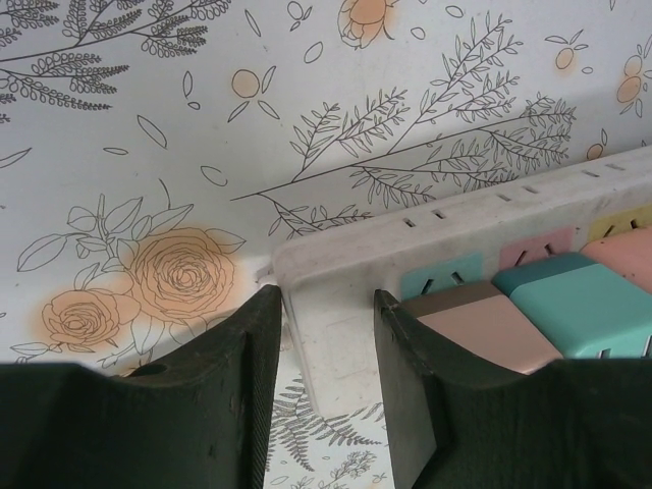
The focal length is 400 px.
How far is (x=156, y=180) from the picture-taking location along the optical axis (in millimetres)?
140

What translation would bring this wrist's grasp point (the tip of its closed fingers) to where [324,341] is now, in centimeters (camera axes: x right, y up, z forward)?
(0.0, -1.8, 0.3)

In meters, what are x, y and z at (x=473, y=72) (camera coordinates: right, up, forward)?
(0.060, 0.068, 0.157)

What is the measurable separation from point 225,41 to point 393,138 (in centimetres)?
7.1

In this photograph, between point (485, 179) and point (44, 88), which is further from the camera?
point (485, 179)

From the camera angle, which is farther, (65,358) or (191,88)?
(65,358)

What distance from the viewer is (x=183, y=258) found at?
0.511 ft

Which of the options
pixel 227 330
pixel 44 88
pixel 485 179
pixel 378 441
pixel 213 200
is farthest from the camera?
pixel 378 441

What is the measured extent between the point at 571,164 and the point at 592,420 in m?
0.195

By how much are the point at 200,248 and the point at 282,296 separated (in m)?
0.038

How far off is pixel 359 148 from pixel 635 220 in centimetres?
12.2

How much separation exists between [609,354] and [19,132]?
0.199 m

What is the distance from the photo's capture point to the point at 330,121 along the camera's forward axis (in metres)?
0.149

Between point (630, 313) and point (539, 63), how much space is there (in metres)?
0.104

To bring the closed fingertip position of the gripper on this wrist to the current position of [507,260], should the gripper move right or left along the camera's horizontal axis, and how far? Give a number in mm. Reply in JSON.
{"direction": "right", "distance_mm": 72}

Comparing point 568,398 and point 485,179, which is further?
point 485,179

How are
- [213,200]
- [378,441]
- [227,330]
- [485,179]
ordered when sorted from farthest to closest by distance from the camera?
[378,441] → [485,179] → [213,200] → [227,330]

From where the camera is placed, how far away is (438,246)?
14.6 cm

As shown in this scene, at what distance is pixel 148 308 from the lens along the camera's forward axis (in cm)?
16.1

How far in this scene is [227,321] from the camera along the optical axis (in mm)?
107

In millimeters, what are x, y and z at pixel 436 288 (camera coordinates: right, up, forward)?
(44, -17, 153)

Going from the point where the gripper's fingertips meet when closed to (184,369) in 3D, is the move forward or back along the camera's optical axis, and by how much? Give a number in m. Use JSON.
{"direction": "back", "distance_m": 0.076}

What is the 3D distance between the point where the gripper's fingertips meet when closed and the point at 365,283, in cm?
1.6

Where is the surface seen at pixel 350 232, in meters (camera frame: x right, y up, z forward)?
(0.012, 0.005, 0.160)

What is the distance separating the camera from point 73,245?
0.465 feet

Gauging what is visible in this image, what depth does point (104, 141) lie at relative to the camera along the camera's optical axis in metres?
0.130

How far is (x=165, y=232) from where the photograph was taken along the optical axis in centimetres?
14.9
